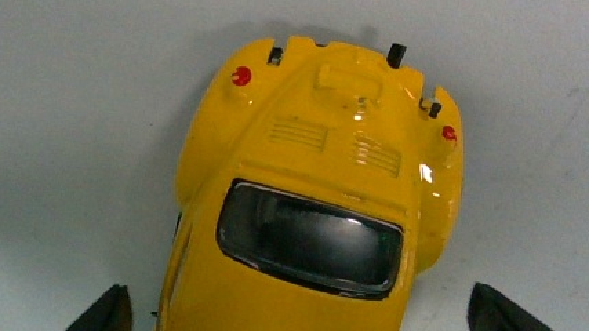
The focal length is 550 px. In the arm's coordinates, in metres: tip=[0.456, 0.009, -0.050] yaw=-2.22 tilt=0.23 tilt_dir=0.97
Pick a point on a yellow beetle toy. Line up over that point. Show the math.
Yellow beetle toy: at (304, 276)
Going straight down, the gripper lands at: (289, 289)
Gap right in the image ≈ 0.004 m
Gap up in the image ≈ 0.017 m
Image right, in the arm's axes = (cos(yaw), sin(yaw)) = (cos(-2.22), sin(-2.22)) = (-0.605, -0.797)
Image up, in the arm's axes = (-sin(yaw), cos(yaw)) = (0.797, -0.605)
Move = gap right * image right + gap up * image up = 0.004 * (-0.605, -0.797) + 0.017 * (0.797, -0.605) = (0.011, -0.013) m
Goal = tip + move = (0.456, 0.009) + (0.011, -0.013) = (0.467, -0.004) m
Distance to move = sqrt(0.011^2 + (-0.013)^2) = 0.017 m
Lined up to begin with (within 0.02 m)? 0.017 < 0.02, so yes
